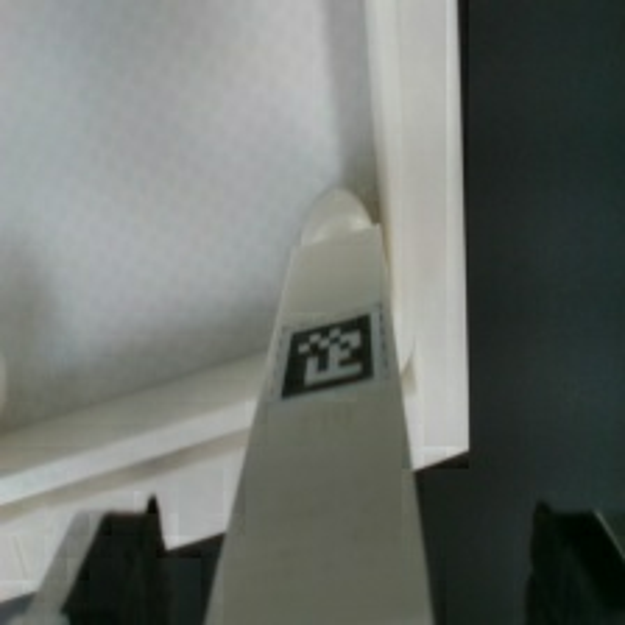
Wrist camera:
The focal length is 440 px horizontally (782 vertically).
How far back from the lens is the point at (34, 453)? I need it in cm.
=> It's 19.0 cm away.
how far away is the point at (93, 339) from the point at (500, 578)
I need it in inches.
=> Roughly 8.3 in.
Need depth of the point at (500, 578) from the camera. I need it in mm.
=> It's 234 mm away.
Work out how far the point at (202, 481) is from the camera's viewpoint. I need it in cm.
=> I'd estimate 18.2 cm.
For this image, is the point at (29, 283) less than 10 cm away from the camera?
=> No.
